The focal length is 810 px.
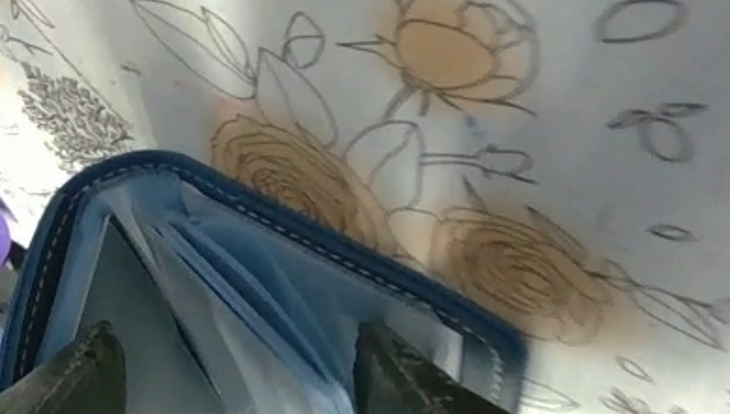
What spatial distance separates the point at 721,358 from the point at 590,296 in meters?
0.017

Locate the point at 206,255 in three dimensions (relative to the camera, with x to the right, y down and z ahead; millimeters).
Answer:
(-31, 9, 153)

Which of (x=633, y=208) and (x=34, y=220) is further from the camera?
(x=34, y=220)

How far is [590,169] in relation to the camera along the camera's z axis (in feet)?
0.315

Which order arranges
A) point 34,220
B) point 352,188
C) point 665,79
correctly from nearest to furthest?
1. point 665,79
2. point 352,188
3. point 34,220

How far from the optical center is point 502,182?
4.20 inches

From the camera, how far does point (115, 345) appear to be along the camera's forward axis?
0.426 feet

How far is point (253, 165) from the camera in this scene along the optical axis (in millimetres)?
142

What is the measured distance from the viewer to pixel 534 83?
0.092 meters

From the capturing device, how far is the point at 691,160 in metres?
0.087

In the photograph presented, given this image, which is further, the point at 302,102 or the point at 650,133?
the point at 302,102

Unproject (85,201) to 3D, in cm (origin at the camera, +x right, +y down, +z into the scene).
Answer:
(-5.5, -0.1, 15.3)

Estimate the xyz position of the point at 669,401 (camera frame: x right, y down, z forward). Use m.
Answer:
(0.042, 0.027, 0.119)

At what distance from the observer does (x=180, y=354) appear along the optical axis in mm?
177

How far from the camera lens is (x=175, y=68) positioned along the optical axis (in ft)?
0.441

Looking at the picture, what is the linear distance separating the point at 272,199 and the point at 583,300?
0.058 metres

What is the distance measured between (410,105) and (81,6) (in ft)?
0.223

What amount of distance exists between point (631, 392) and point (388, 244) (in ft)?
0.137

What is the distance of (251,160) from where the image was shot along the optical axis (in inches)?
5.55

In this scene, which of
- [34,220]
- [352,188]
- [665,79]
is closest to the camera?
[665,79]

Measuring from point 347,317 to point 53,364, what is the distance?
5.3 centimetres

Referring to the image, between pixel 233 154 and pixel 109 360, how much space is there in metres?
0.042

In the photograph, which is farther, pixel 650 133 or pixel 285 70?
pixel 285 70
